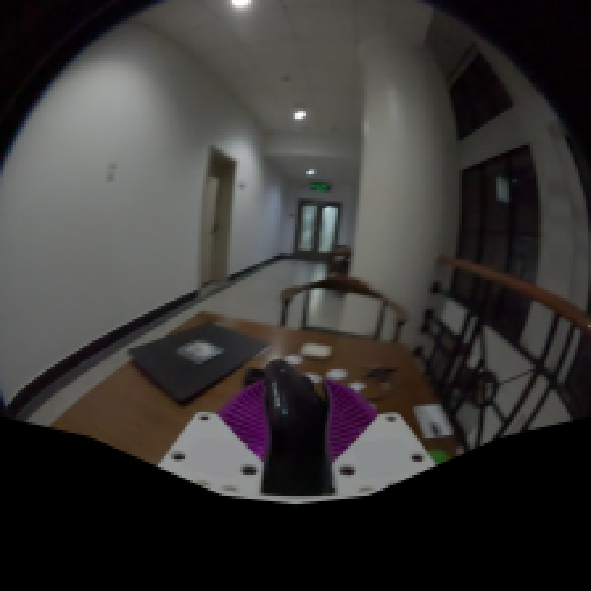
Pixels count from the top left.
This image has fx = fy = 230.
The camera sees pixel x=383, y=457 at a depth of 0.07 metres.
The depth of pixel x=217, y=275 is 3.84 metres.
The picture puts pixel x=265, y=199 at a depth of 4.97 metres.
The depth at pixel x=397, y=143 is 1.21 metres.
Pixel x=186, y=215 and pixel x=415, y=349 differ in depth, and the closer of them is pixel x=415, y=349.
